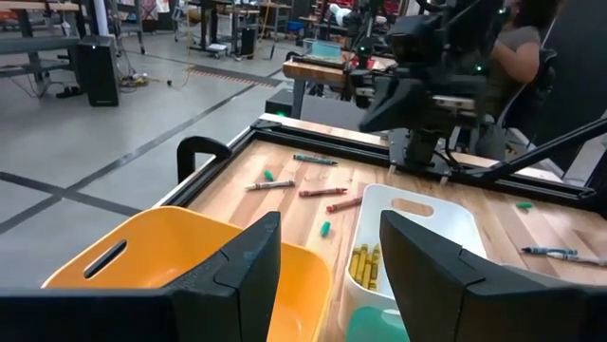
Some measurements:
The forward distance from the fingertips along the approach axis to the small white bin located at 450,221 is 0.266 metres.
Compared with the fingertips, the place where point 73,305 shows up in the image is lower.
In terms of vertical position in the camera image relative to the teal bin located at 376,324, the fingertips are further up.
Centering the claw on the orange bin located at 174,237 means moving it 0.151 metres left and 0.120 metres down.
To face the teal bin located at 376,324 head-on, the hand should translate 0.050 metres right and 0.157 metres down.
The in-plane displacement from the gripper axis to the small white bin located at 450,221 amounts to 0.182 metres right and 0.145 metres down.
